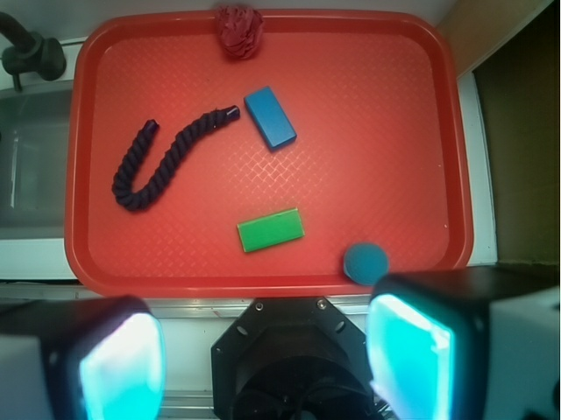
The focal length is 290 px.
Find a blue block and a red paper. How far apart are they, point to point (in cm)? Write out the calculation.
Blue block: at (269, 117), depth: about 30.6 cm
Red paper: at (239, 31), depth: about 30.2 cm
Difference across the image: about 10.0 cm
Depth difference = 30.6 - 30.2 = 0.4 cm
Straight-line distance = sqrt(difference across the image^2 + depth difference^2) = sqrt(10.0^2 + 0.4^2) = 10.0 cm
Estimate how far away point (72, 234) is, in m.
0.292
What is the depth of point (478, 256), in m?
0.306
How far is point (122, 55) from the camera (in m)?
0.323
